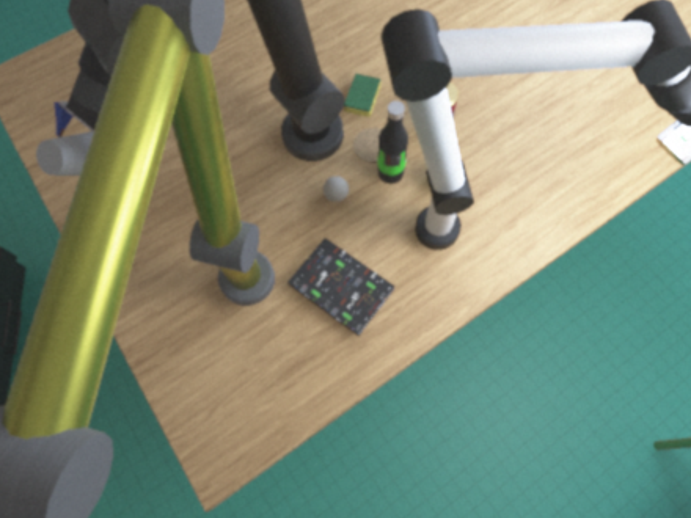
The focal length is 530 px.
Subtracting the depth of point x=490, y=54 from that of the sponge at x=361, y=94 gives 618 mm.
From the viewpoint of this photo, the coaster at x=368, y=145 is 1210 mm away.
The depth gap between point x=330, y=288 and the farther point x=350, y=419 is 729 mm.
